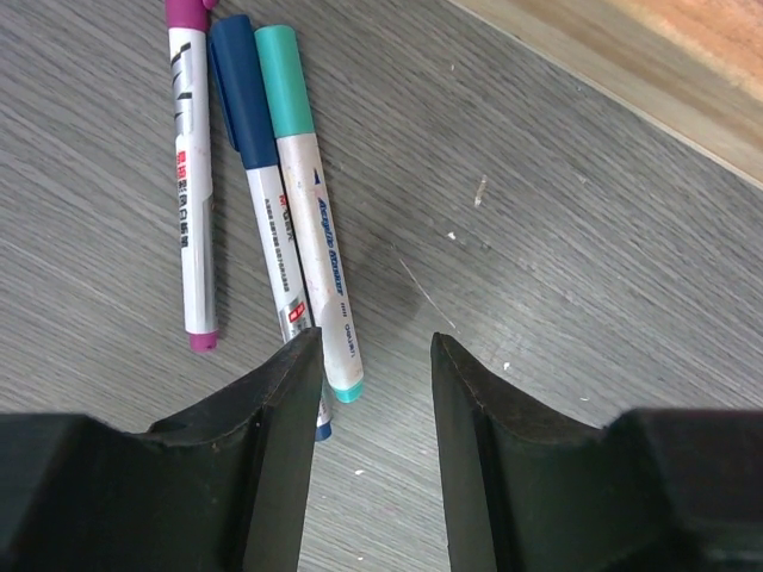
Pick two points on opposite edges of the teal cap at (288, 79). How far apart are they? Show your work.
Physical size ≈ 1.1 cm
Opposite edges: (265, 84), (303, 77)
Size in the image = √((303 − 265)² + (84 − 77)²) = 39 px
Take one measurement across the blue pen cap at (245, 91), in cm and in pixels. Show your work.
Physical size ≈ 1.3 cm
Opposite edges: (219, 97), (264, 88)
Size in the image = √((264 − 219)² + (97 − 88)²) = 46 px
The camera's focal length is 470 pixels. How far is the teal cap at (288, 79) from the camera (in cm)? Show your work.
Distance = focal length × physical size / size in the image = 470 × 1.1 / 39 = 13.3 cm
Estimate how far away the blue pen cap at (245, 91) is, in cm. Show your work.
Distance = focal length × physical size / size in the image = 470 × 1.3 / 46 = 13.3 cm
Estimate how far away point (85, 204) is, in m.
0.15
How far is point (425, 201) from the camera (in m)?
0.16
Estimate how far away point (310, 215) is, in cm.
14.7
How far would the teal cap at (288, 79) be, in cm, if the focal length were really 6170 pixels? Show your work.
Distance = focal length × physical size / size in the image = 6170 × 1.1 / 39 = 174.0 cm
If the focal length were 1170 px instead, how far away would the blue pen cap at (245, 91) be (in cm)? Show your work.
Distance = focal length × physical size / size in the image = 1170 × 1.3 / 46 = 33.1 cm
